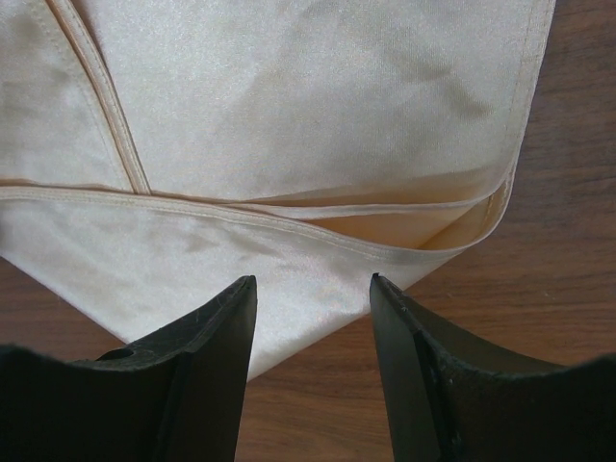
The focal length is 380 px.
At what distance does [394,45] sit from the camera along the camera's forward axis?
139mm

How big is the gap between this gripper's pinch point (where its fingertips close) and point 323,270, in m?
0.049

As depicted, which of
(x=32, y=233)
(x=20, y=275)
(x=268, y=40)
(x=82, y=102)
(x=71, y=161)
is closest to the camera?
(x=268, y=40)

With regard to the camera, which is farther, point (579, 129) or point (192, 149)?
point (192, 149)

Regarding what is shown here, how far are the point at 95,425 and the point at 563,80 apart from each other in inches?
6.41

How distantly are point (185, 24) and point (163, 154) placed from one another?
0.062 meters

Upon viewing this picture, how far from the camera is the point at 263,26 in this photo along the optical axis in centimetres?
14.5

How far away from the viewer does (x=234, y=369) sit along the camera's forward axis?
0.108 metres

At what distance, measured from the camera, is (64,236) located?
0.753 ft

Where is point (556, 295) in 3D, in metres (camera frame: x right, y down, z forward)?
(0.114, 0.027, 0.177)

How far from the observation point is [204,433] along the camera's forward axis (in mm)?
81

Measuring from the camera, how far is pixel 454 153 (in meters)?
0.154

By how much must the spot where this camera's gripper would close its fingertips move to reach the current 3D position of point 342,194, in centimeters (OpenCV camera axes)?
(1.4, -3.7, 2.7)

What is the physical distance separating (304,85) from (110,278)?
178mm

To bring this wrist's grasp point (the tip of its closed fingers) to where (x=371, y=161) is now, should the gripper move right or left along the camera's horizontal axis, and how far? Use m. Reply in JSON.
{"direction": "right", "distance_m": 0.025}

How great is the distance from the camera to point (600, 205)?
15.1cm

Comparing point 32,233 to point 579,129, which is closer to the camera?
point 579,129

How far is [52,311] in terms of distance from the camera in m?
0.293

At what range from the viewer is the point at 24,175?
21.4cm

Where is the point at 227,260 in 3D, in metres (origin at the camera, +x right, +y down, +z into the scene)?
(-0.049, 0.013, 0.210)

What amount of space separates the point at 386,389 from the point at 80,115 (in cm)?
18.8

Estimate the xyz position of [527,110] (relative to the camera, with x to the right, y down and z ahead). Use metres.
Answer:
(0.079, -0.047, 0.139)

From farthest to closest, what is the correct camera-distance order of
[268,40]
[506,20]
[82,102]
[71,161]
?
1. [71,161]
2. [82,102]
3. [268,40]
4. [506,20]

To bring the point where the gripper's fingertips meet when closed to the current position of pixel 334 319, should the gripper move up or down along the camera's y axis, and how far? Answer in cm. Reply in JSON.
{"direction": "down", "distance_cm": 2.8}

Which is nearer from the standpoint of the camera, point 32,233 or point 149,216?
point 149,216

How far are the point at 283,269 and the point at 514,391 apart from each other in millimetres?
164

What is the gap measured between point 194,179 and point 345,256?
85 millimetres
